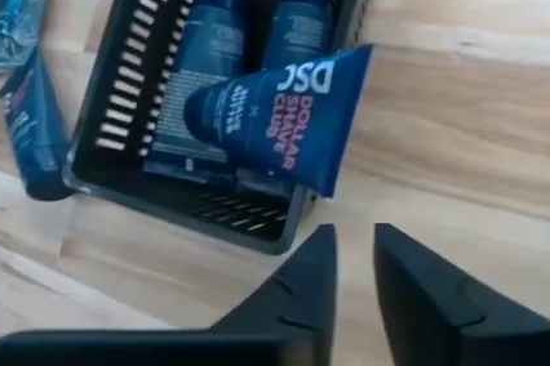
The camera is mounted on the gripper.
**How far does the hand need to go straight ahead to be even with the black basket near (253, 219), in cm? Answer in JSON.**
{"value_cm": 5.1}

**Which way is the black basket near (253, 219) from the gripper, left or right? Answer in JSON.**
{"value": "left"}

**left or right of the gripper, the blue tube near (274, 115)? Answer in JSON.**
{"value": "left"}

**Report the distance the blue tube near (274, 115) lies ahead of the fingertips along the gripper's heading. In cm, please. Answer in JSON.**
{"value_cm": 4.2}

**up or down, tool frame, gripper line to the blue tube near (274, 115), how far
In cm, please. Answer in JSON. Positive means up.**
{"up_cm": 2.2}

